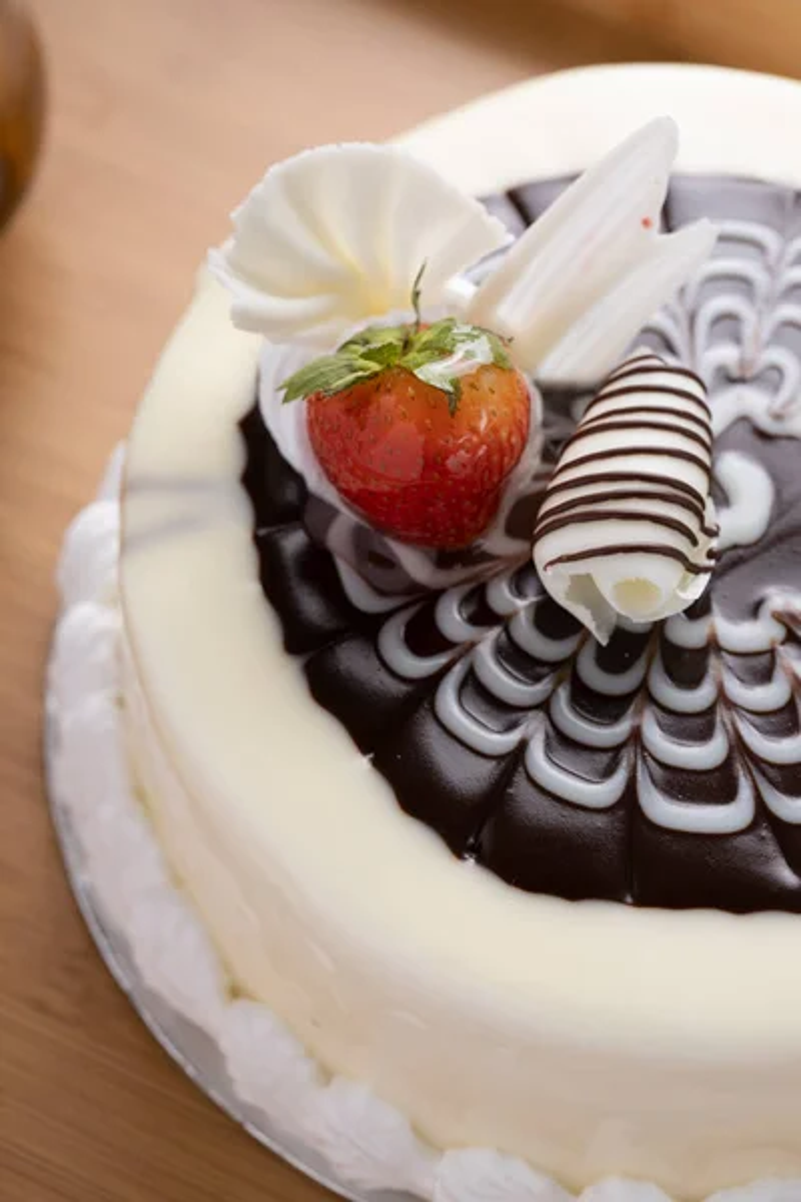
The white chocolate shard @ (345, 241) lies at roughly 39.4 centimetres from the camera.
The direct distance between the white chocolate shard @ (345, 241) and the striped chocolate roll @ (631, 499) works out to 6.2 centimetres.
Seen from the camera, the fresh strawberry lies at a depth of 37.7 centimetres.
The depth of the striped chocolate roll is 38.0 centimetres.
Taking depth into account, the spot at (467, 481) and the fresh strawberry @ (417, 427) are 1.4 centimetres apart.
